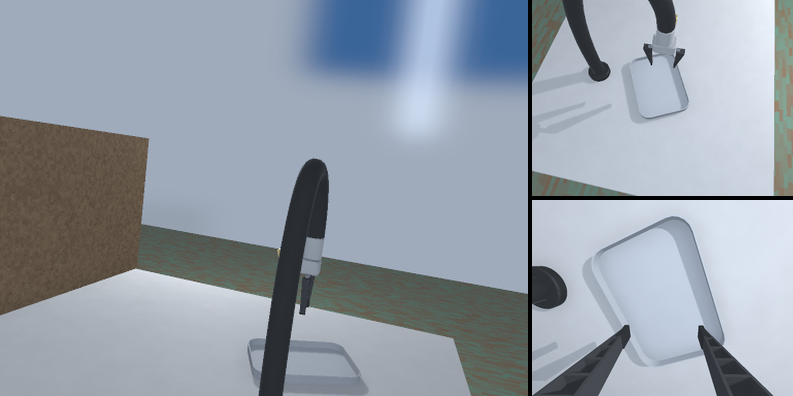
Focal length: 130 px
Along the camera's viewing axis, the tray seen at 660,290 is 27 centimetres out.
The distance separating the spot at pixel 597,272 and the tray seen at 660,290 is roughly 13 centimetres.
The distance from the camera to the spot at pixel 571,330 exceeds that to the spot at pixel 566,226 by 7 centimetres.
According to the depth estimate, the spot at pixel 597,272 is 27 centimetres from the camera.
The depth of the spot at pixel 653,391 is 36 centimetres.
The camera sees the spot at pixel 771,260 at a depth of 23 centimetres.
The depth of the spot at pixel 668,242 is 25 centimetres.
